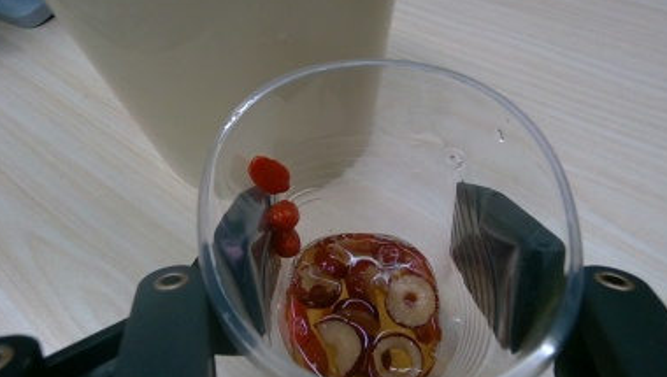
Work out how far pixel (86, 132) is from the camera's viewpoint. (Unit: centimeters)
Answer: 23.3 centimeters
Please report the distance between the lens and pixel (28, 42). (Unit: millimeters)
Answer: 287 millimeters
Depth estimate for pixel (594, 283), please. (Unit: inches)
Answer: 2.5 inches
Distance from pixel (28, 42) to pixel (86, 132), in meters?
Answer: 0.123 meters
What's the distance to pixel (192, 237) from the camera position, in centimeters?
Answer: 19.1 centimeters
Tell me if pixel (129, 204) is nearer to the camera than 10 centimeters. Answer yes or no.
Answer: no
